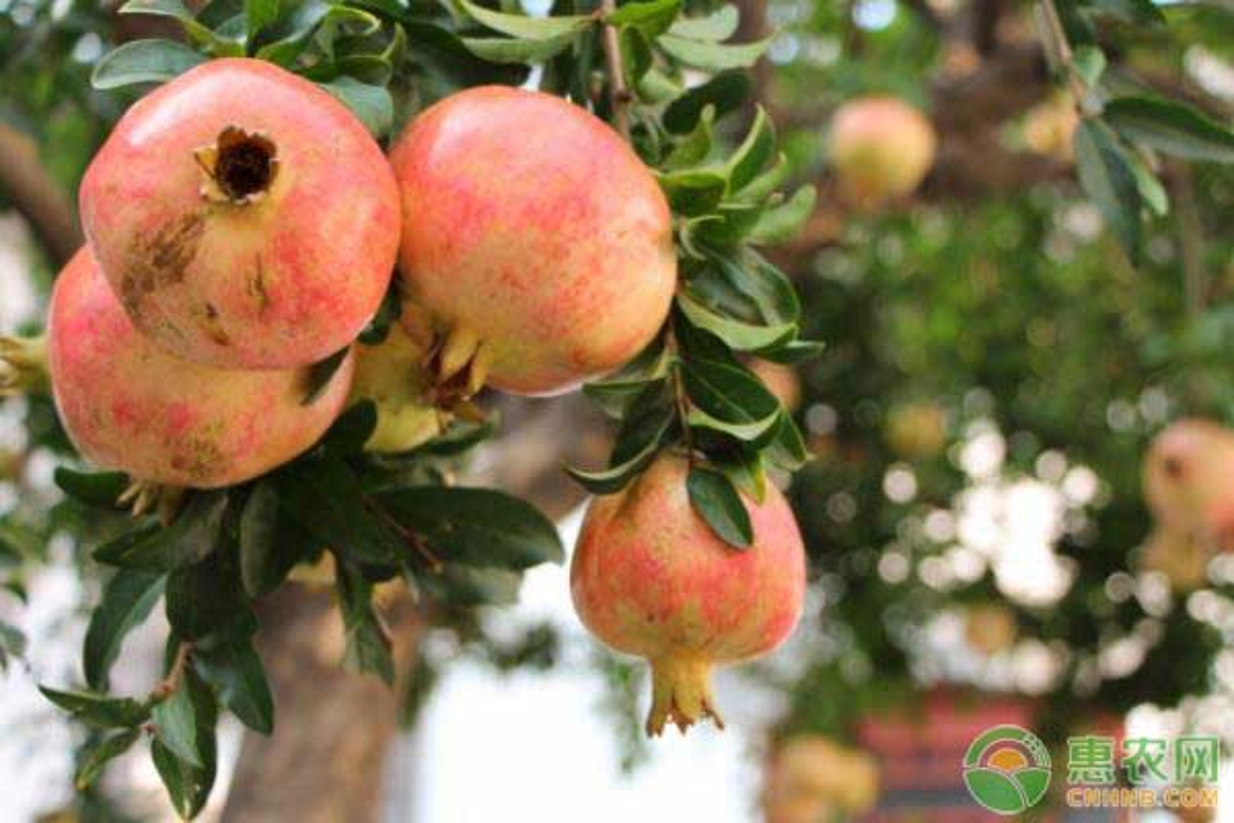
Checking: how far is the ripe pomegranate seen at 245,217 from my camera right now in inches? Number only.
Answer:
20
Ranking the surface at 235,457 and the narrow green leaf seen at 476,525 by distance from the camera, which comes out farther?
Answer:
narrow green leaf seen at 476,525
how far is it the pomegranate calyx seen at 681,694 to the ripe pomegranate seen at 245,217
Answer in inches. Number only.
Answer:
8
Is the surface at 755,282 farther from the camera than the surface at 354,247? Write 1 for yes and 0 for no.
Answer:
1
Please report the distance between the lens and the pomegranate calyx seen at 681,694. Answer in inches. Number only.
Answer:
25
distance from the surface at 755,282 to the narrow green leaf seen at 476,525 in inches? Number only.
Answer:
4
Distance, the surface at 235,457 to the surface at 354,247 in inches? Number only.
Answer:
3
